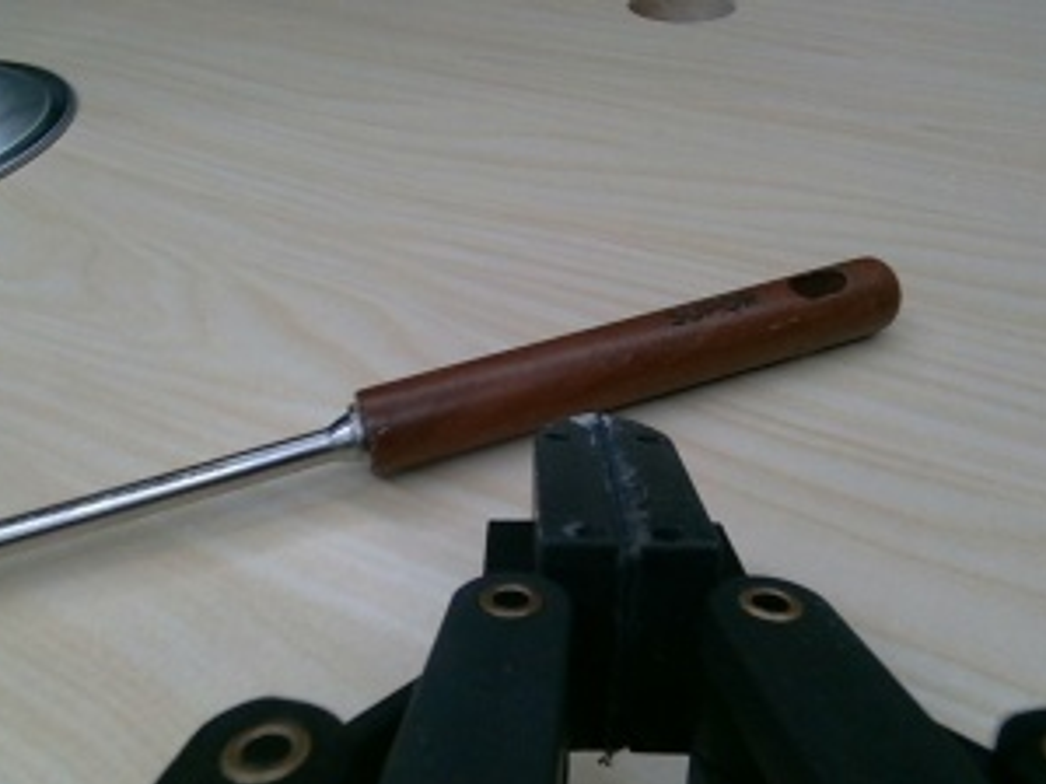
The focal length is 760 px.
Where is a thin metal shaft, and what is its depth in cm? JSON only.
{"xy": [334, 446], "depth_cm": 15.1}
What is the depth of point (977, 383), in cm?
16.4
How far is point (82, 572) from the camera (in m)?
0.14
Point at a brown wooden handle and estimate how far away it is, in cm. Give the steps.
Location: (474, 404)
Edges: (370, 433), (897, 281)
Span in the image = sqrt((897 - 370)^2 + (433 - 281)^2) = 548 px
True span: about 11.9 cm
Depth = focal length * true span / span in the image = 760 * 11.9 / 548 = 16.5 cm
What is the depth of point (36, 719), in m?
0.12
